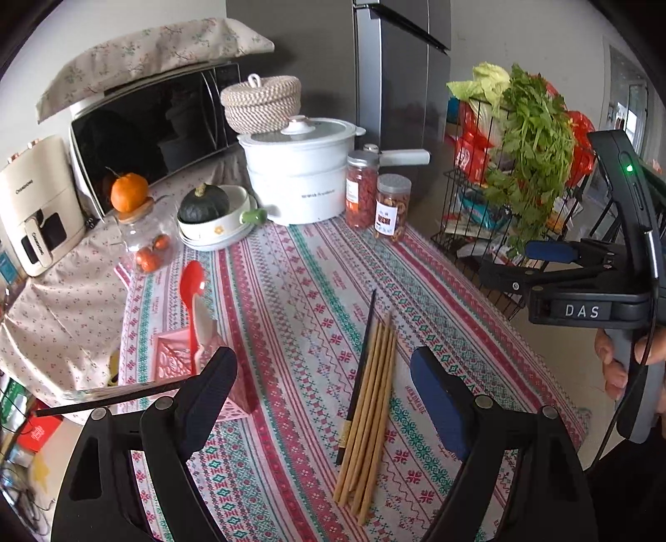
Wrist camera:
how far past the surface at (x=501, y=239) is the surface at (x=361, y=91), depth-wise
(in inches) 3.0
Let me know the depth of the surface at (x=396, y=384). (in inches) 11.2
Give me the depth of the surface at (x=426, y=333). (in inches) 13.1
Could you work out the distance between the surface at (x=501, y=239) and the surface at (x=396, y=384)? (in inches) 16.5
